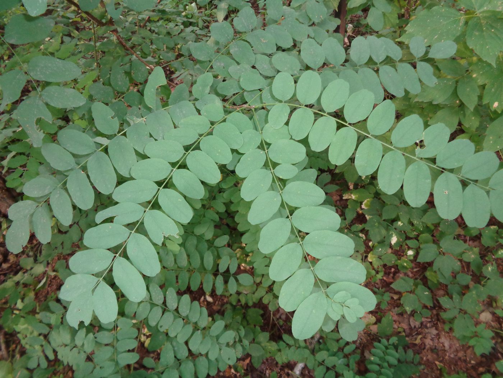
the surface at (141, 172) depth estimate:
30.1 cm
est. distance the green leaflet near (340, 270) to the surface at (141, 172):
18.3 cm
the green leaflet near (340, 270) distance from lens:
26.8 cm
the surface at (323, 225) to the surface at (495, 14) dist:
26.8 cm
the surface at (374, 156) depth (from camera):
30.3 cm
